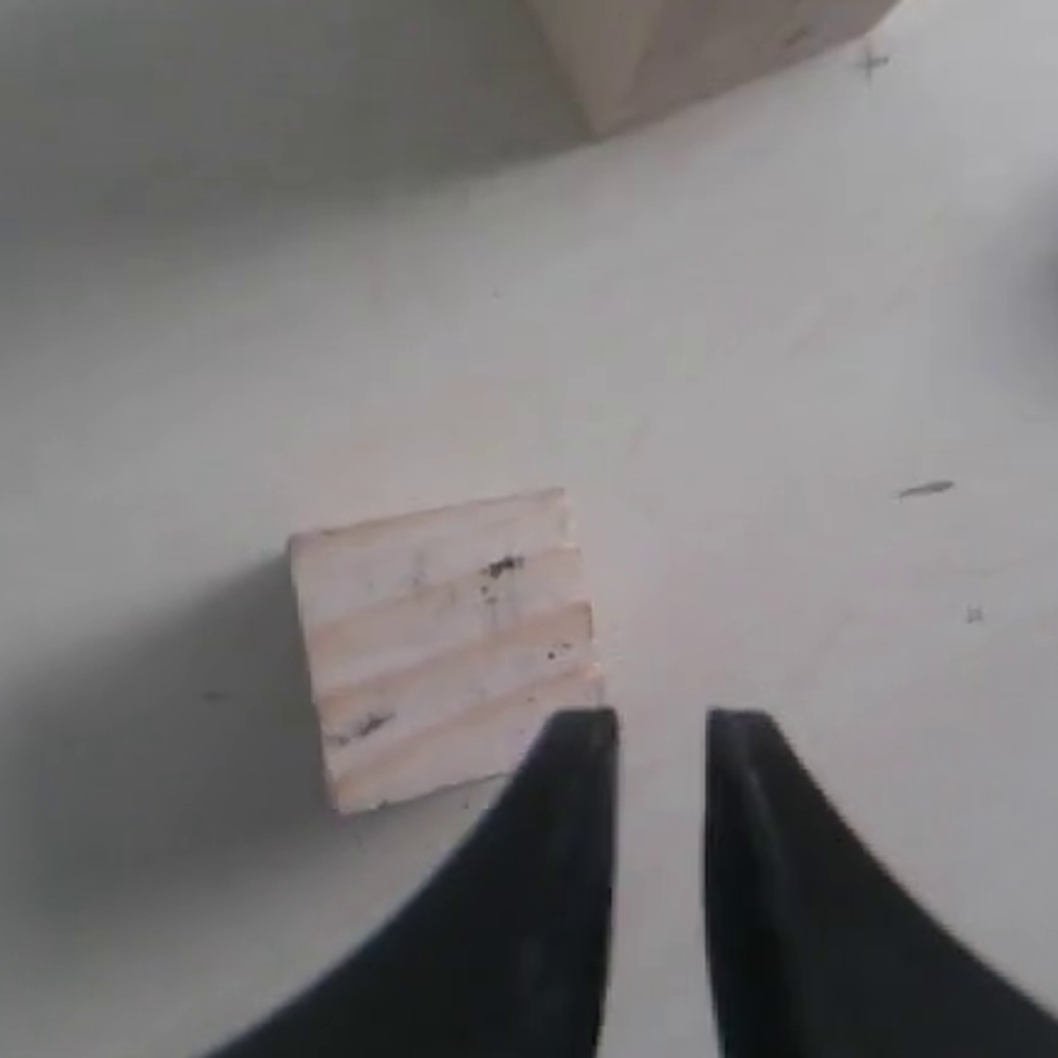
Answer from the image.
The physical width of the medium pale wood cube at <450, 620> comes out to 4.9 centimeters.
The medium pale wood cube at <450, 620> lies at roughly 21.1 centimeters from the camera.
